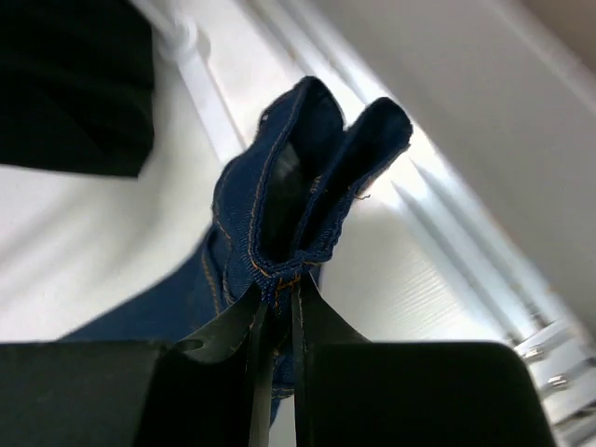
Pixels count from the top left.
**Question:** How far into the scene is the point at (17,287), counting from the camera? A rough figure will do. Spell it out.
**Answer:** Forty-three centimetres

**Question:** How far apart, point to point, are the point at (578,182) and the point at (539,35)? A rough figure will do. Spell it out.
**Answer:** Fifteen centimetres

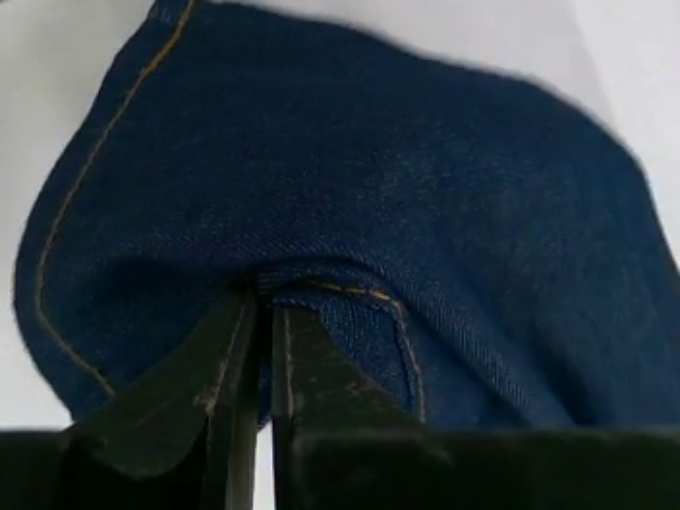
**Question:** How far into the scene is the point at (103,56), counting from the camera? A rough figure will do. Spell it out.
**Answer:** Twenty-five centimetres

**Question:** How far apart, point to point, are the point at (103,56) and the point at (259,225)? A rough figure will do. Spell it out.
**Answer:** Fourteen centimetres

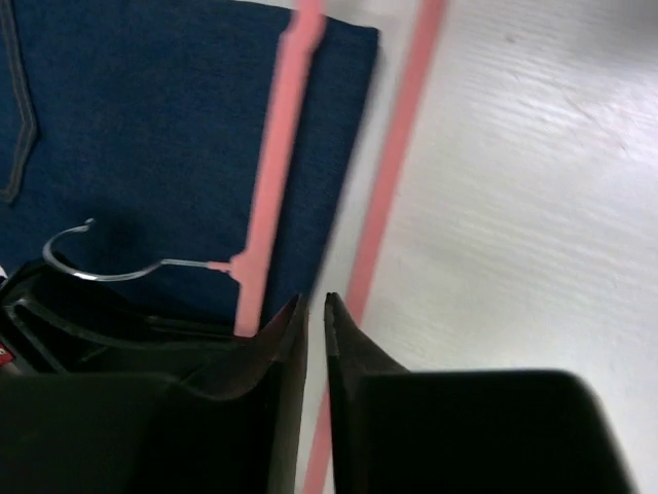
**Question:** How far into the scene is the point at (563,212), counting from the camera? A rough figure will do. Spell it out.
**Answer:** Nineteen centimetres

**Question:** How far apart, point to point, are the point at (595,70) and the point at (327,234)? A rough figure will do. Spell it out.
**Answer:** Fifteen centimetres

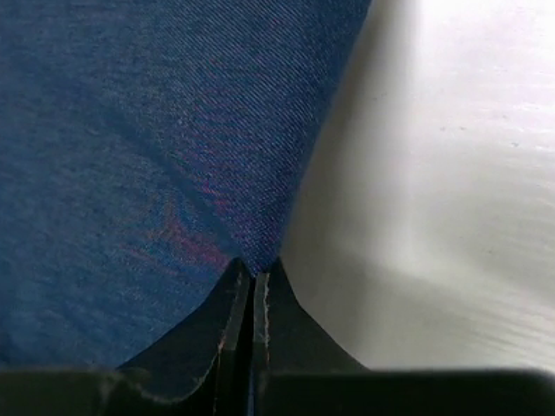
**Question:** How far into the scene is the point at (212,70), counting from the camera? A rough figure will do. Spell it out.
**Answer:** Seventeen centimetres

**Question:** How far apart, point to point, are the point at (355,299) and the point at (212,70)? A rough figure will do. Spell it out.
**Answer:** Ten centimetres

